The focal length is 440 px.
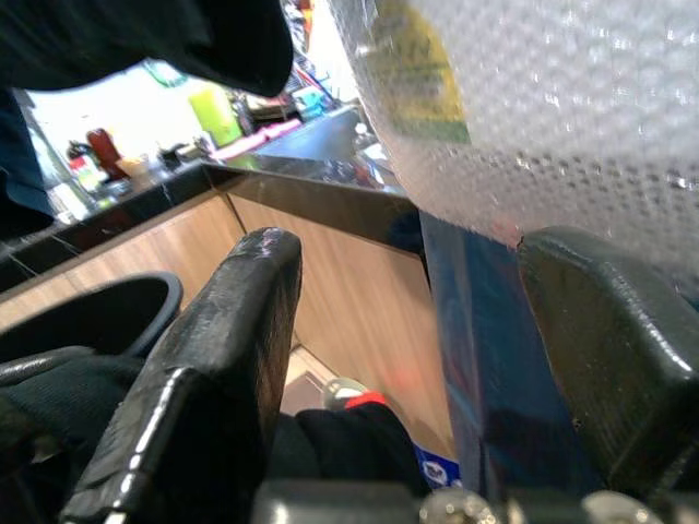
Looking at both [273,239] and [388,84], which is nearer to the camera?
[273,239]

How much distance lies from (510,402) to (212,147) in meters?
1.304

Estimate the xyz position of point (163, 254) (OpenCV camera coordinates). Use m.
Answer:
(-0.533, -0.004, 1.260)

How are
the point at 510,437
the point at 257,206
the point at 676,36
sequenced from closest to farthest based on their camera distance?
the point at 676,36 → the point at 510,437 → the point at 257,206

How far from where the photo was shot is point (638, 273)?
6.8 centimetres

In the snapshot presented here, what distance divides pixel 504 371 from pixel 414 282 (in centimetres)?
32.1

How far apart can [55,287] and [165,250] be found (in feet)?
0.941

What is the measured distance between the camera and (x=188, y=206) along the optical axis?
129.4 cm

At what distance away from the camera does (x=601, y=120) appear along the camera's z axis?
161 mm

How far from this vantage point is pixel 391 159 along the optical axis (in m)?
0.313

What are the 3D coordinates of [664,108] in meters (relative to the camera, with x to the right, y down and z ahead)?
(0.101, -0.048, 0.142)

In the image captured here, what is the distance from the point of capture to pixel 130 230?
1.243m

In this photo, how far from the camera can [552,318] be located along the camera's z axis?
86mm

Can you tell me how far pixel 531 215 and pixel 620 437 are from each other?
0.169 meters

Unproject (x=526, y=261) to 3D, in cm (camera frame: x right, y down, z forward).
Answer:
(3.8, 0.1, 9.5)

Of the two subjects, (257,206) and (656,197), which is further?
(257,206)

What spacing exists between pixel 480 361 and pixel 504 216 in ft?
0.482

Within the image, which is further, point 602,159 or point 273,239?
point 602,159

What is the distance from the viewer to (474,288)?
311mm

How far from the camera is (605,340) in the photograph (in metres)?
0.067

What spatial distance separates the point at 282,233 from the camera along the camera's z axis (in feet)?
0.301

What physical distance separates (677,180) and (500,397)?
0.724 feet

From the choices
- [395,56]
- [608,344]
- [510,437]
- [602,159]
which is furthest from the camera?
[510,437]
